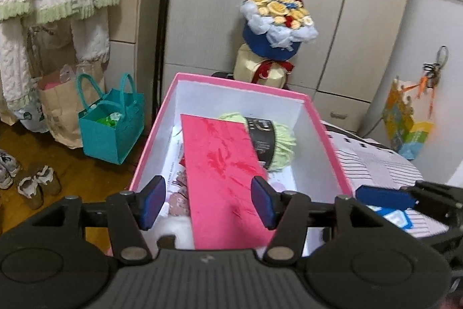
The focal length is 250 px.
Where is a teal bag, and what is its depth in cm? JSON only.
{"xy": [109, 130], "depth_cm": 87.1}
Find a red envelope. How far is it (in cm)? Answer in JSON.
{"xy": [220, 171], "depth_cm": 25.7}
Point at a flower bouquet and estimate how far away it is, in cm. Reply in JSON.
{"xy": [277, 16], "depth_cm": 68.1}
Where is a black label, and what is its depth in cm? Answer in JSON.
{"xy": [270, 134], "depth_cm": 34.0}
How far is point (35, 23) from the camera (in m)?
0.643
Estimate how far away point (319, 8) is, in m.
0.873
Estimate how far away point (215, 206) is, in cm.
22.3
